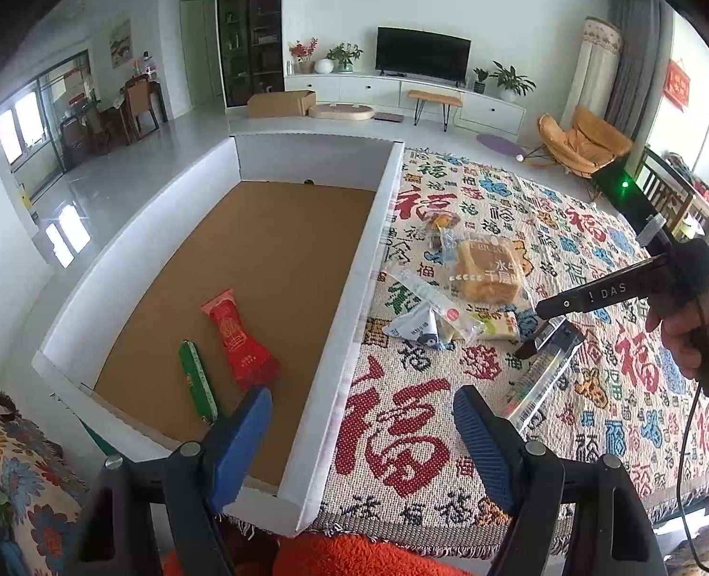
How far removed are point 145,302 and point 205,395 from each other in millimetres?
189

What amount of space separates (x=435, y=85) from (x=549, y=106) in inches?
45.48

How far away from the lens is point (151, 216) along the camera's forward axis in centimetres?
31.4

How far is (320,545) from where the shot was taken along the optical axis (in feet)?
0.505

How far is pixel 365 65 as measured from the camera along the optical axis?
229.6 cm

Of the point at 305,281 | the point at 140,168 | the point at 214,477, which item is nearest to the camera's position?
the point at 214,477

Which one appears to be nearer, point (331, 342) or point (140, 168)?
point (331, 342)

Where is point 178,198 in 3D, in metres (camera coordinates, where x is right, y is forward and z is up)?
(-0.259, 0.360, 0.137)

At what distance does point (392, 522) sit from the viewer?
0.589 feet

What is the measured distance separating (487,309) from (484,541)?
0.262 meters

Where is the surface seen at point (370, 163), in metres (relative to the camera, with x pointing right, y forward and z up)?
(0.025, 0.443, 0.204)

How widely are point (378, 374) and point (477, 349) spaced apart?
11.5 centimetres

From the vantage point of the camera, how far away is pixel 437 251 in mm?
392

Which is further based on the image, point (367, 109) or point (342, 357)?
point (367, 109)

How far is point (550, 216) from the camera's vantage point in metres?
0.489

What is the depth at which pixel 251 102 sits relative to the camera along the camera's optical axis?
93.30 inches

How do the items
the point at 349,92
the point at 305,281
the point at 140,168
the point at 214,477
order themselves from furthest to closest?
1. the point at 349,92
2. the point at 140,168
3. the point at 305,281
4. the point at 214,477

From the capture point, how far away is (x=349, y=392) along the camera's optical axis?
26.0 cm

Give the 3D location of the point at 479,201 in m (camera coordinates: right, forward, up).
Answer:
(0.232, 0.495, 0.167)

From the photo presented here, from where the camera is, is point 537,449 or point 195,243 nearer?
point 537,449

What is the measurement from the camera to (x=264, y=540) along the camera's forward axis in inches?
6.47

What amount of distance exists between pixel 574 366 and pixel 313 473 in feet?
1.067

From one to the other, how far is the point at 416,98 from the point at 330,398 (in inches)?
113.63
